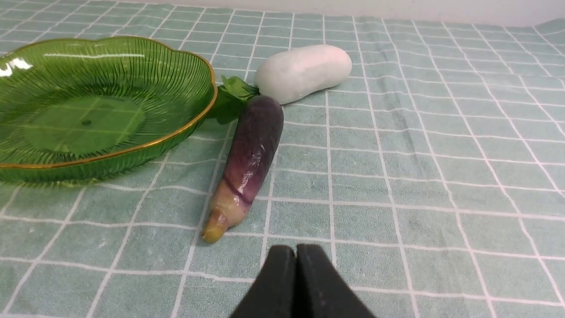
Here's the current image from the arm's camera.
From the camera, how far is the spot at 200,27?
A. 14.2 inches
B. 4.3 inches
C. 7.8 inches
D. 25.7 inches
D. 25.7 inches
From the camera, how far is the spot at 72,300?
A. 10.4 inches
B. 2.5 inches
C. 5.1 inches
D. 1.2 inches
A. 10.4 inches
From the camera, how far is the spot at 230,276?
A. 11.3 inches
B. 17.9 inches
A. 11.3 inches
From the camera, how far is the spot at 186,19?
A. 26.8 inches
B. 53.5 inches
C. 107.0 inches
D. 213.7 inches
A. 26.8 inches
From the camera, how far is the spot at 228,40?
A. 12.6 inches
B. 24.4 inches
B. 24.4 inches
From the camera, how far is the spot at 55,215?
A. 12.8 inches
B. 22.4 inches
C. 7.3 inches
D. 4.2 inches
A. 12.8 inches
